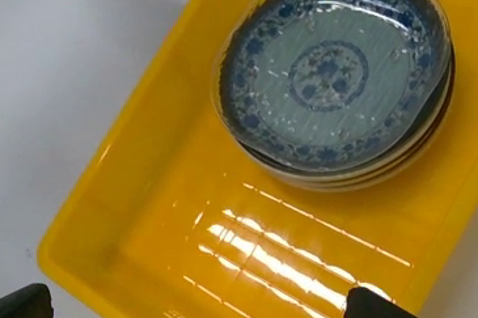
approach-axis distance from the gripper tips to the blue-patterned plate at [333, 66]: 0.23 m
the blue-patterned plate at [333, 66] lateral position vs fingertips: 0.08 m to the right
